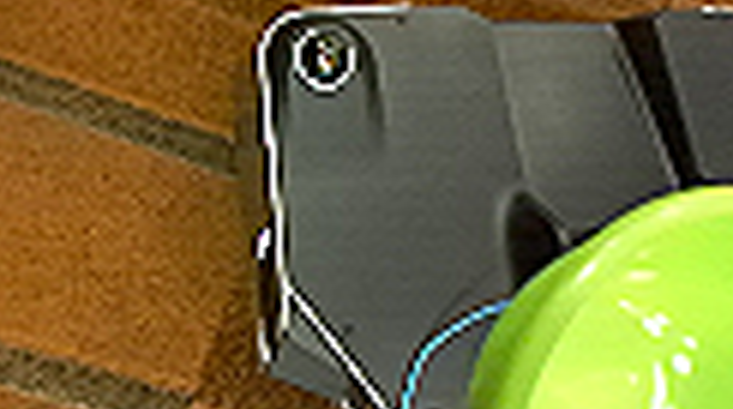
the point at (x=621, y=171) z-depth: 55.1 cm.
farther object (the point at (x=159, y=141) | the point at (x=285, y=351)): The point at (x=159, y=141).
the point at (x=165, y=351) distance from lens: 68.1 cm.
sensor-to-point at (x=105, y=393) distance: 66.1 cm.
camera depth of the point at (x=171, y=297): 68.9 cm.
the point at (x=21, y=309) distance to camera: 65.0 cm.
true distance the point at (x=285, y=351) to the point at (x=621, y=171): 37.7 cm.
